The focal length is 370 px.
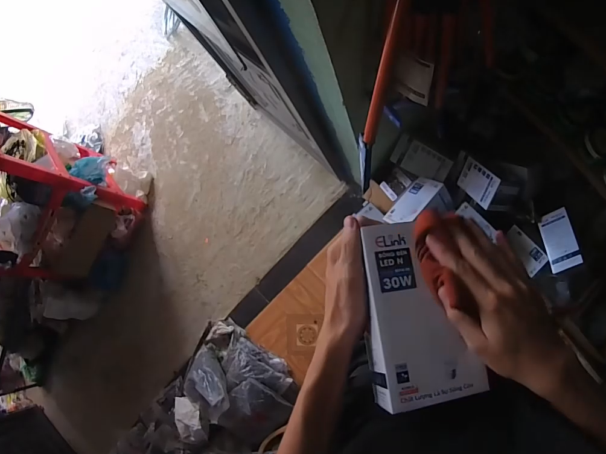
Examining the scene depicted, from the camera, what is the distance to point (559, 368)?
25.6 cm

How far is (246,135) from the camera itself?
160.7 cm

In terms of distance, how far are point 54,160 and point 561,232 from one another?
1.726m

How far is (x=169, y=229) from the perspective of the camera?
161.4 cm

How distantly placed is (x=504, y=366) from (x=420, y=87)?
0.444 metres

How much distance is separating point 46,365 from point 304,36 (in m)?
2.167

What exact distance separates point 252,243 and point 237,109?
2.017ft

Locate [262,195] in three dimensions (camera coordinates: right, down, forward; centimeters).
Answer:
(-17.2, -13.3, 155.2)

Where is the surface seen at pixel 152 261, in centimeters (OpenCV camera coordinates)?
(-70.4, 14.7, 162.3)

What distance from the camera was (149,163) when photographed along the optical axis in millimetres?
1702

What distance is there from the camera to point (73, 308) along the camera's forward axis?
153.2 cm

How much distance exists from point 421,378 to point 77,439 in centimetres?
215.8

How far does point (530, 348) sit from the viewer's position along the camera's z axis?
266 millimetres

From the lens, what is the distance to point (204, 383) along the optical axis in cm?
120.4

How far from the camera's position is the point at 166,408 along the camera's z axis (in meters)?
1.358

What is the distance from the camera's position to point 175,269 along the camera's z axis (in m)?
1.594

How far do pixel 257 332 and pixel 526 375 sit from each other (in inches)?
49.66

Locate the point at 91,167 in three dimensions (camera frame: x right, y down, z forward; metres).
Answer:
(-0.874, -0.259, 1.332)
